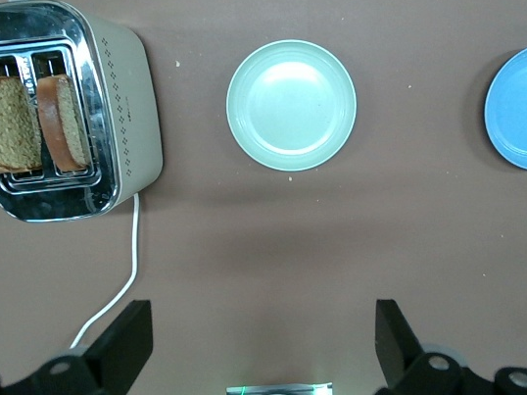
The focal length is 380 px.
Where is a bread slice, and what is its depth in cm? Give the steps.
Location: (6, 130)
Edge pixels: (6, 76), (6, 172)
Span in pixels = 172 − 76 = 96 px
True span ≈ 10.7 cm
Depth = focal length × true span / span in pixels = 380 × 10.7 / 96 = 42.4 cm
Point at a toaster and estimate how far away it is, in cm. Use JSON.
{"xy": [29, 39], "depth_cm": 40.8}
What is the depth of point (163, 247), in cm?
64.9
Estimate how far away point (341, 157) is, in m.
0.62
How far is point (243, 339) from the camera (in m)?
0.68
